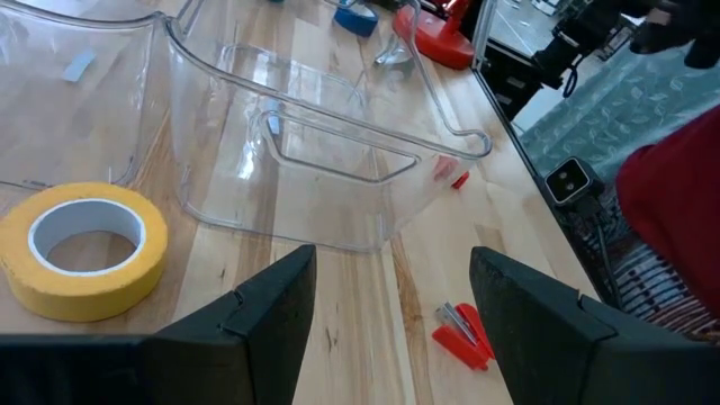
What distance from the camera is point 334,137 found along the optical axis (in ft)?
0.581

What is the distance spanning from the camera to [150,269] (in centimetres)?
17.3

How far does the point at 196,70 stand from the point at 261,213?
0.317ft

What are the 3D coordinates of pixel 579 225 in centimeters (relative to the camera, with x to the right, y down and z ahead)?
(27.4, 2.5, 45.7)

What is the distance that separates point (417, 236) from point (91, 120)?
0.260 m

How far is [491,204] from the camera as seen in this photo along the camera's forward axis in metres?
0.415

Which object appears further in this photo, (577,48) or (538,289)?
(577,48)

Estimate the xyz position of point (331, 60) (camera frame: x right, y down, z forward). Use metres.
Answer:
(-0.042, -0.190, 0.474)

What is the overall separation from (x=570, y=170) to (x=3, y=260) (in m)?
0.536

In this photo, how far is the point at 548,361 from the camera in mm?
70

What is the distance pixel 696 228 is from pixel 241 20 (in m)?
0.547

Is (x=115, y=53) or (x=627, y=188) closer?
(x=115, y=53)

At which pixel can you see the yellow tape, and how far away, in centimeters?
(82, 244), 18.6 centimeters

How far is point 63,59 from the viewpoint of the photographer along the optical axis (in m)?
0.278

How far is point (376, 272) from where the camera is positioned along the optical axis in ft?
0.864

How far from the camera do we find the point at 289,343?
80mm

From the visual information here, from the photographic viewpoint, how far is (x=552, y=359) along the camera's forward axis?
6.8cm

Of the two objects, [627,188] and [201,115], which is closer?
[201,115]
